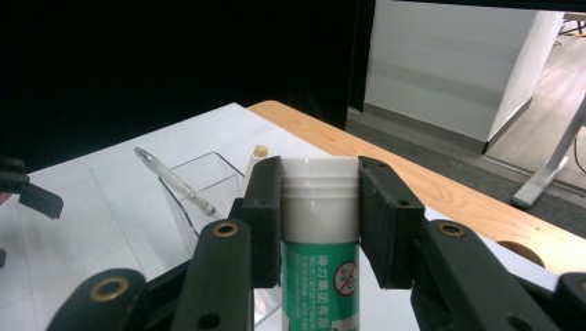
What's the depth to the green-and-white tube at (319, 207)? Report lengths in m. No need to be exact. Just the number.
0.1
Tell me if point (489, 144) is nearer to the camera than 3.7 m. (Y/N)
Y
Depth of point (38, 316) from the viewer? Report lengths in m. No need to be exact. Just the number.
0.3
Say the depth of point (358, 131). Report lengths in m. No need to be exact. Just the number.
1.8
From this vantage point, how far off is point (543, 22)? Report lengths in m. No need to be exact. Just the number.
1.3
Is point (217, 271) less than 0.029 m from the camera? (Y/N)
N
